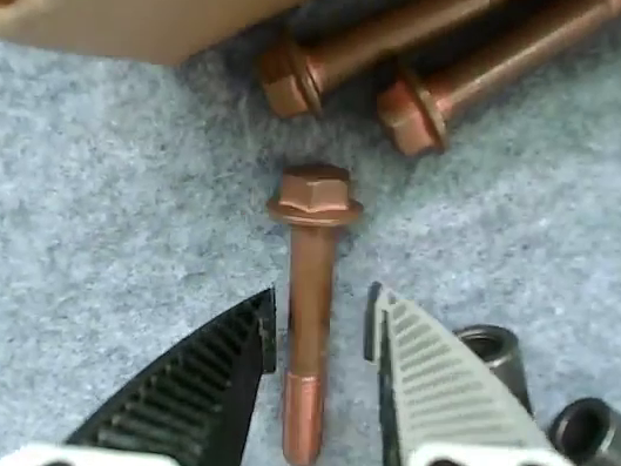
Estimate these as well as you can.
The camera is separated from the copper bolt at column 310, row 282 by 117 millimetres.
Of the pair the spot at column 396, row 200 and the spot at column 503, row 423, the one farther out is the spot at column 396, row 200.
Measured in 3D, the distance from the spot at column 257, row 244 to the copper bolt at column 310, row 282 is 15 millimetres.
The distance from the camera to the spot at column 359, row 438 is 136 millimetres.
The estimated depth of the spot at column 29, row 421 from the camera is 139 millimetres.
Going straight from the spot at column 396, row 200 to the spot at column 122, row 120 covers 63 millimetres.
Relative to the camera, the spot at column 595, row 294 sits at a depth of 123 millimetres.
By my estimate, the spot at column 257, row 244 is 122 millimetres from the camera.
